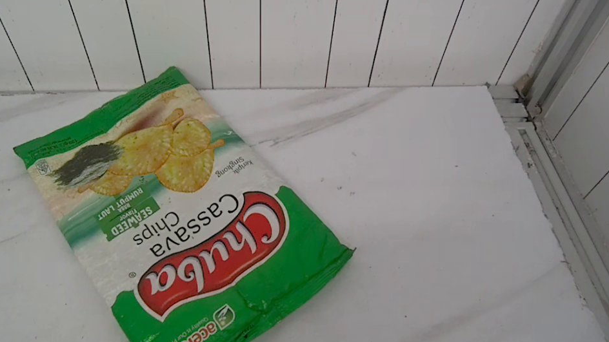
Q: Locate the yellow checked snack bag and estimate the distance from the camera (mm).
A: I can't see the yellow checked snack bag here.
